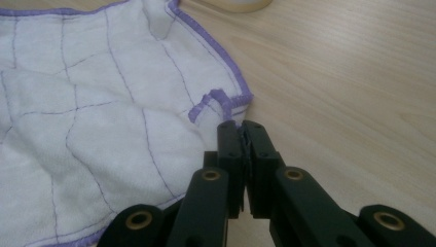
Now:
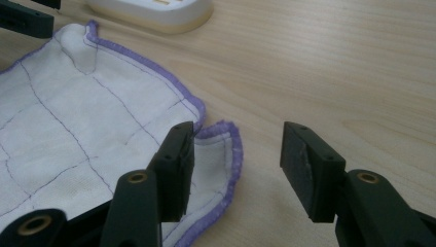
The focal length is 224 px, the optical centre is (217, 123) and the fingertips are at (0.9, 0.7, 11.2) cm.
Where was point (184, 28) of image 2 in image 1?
[247, 8]
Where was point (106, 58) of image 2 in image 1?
[180, 30]
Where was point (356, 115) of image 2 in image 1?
[413, 110]
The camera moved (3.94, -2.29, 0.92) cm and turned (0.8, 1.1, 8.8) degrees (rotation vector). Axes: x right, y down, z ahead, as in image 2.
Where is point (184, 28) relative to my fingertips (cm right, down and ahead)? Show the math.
In image 1: (247, 8)
Lens distortion: small
With the camera's turn undone = (247, 8) rotated by (-0.8, -1.1, -8.8) degrees = (225, 9)
Disparity in x = 225 - 184 = 41 px
Pixels from centre = 225 - 217 = 8 px
Depth = (focal length * move right - pixels from centre * move ahead) / disparity = (224 * 3.94 - 8 * 0.92) / 41 = (882.56 - 7.36) / 41 = 875.2 / 41 = 21.3 cm
Right of the camera = (x - centre x) * depth / focal length = (184 - 217) * 21.3 / 224 = -3.1 cm
Down from the camera = (y - centre y) * depth / focal length = (28 - 123) * 21.3 / 224 = -9.0 cm
Offset = (right, down, depth) - fingertips = (-3.1, -9.0, 21.3) - (0.9, 0.7, 11.2) = (-4.0, -9.7, 10.1) cm
Would closing now pinch that exact spot? no
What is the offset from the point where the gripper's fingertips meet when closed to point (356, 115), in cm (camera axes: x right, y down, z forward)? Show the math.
In image 1: (413, 110)
Lens distortion: small
With the camera's turn undone = (413, 110) rotated by (-0.8, -1.1, -8.8) degrees = (401, 84)
Disparity in x = 401 - 356 = 45 px
Pixels from centre = 401 - 217 = 184 px
Depth = (focal length * move right - pixels from centre * move ahead) / disparity = (224 * 3.94 - 184 * 0.92) / 45 = (882.56 - 169.28) / 45 = 713.28 / 45 = 15.9 cm
Right of the camera = (x - centre x) * depth / focal length = (356 - 217) * 15.9 / 224 = 9.9 cm
Down from the camera = (y - centre y) * depth / focal length = (115 - 123) * 15.9 / 224 = -0.6 cm
Offset = (right, down, depth) - fingertips = (9.9, -0.6, 15.9) - (0.9, 0.7, 11.2) = (9.0, -1.3, 4.7) cm
Would closing now pinch that exact spot? no
